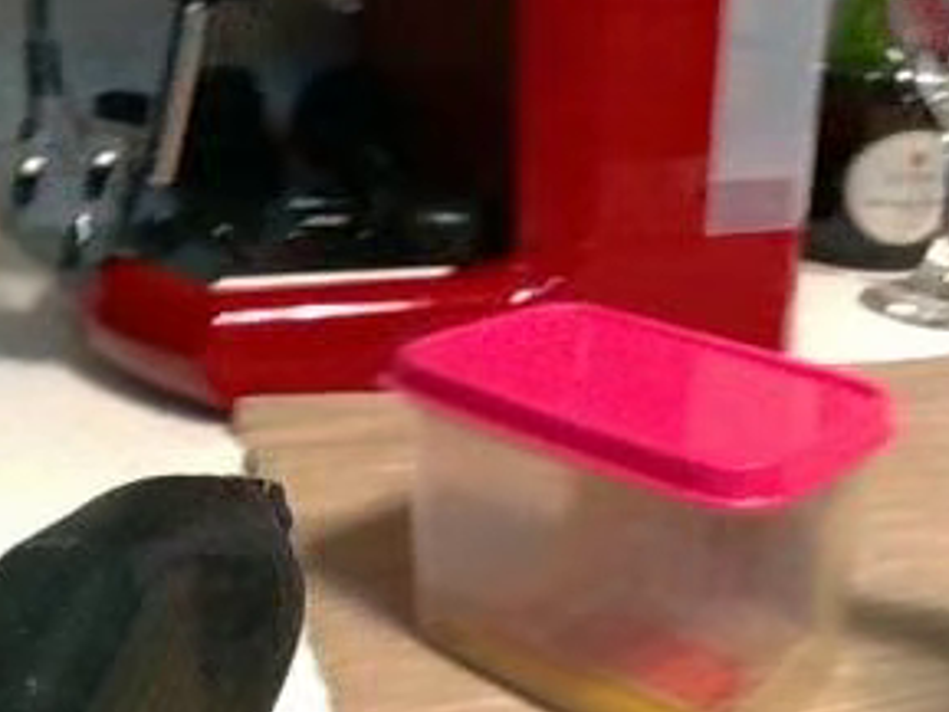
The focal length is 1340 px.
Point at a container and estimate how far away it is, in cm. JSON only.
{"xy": [635, 529], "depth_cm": 25.3}
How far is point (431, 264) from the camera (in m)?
0.444
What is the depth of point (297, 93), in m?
0.573
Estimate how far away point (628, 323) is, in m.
0.311
